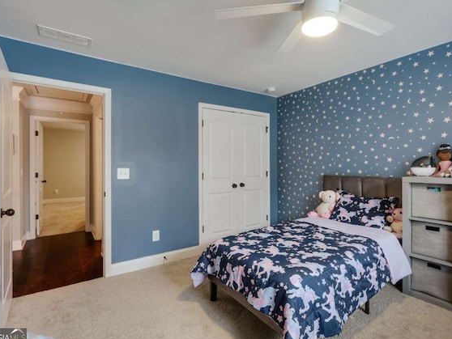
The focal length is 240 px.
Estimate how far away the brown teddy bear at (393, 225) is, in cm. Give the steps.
Edges: (399, 207), (398, 239)
Actual size: about 32.2 cm
Size in pixels = sqrt((399 - 398)^2 + (239 - 207)^2) = 32 px
Depth = focal length * actual size / size in pixels = 240 * 32.2 / 32 = 241.5 cm
